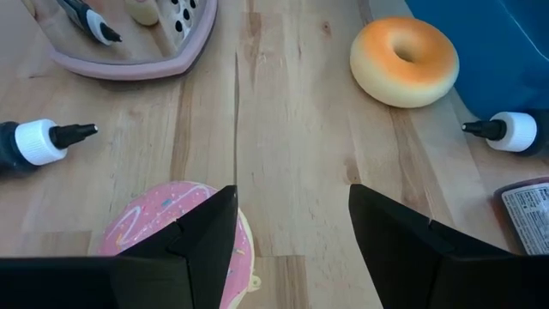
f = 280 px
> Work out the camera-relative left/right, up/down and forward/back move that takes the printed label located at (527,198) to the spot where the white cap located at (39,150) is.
11.6 inches left, 1.1 inches up, 0.2 inches forward
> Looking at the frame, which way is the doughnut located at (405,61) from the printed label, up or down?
up
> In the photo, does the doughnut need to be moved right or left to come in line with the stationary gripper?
left
